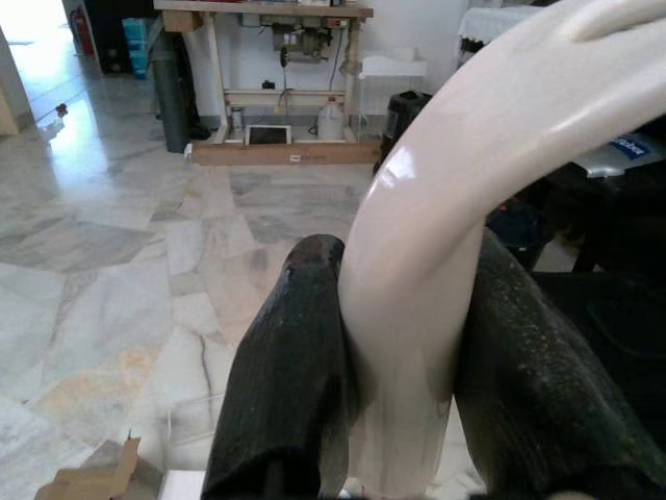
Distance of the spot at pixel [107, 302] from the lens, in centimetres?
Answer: 121.4cm
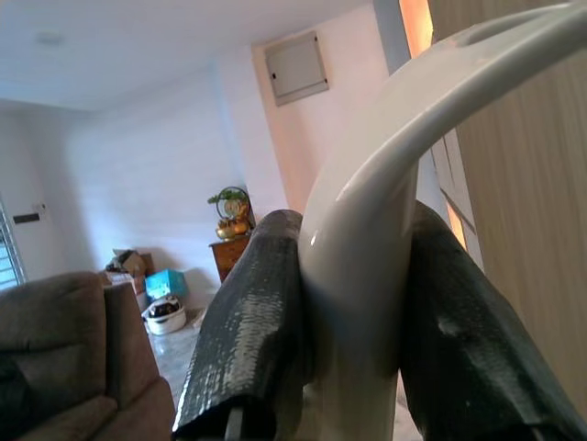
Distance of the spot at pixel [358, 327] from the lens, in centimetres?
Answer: 6.8cm
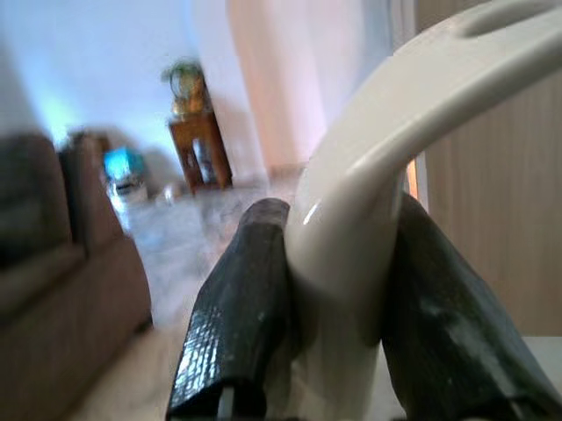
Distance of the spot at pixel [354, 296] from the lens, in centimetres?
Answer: 6.6cm
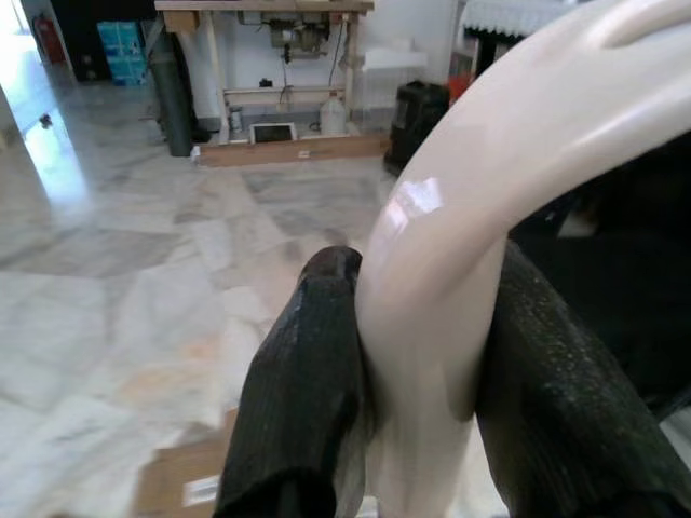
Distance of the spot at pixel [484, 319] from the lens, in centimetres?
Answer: 6.5cm
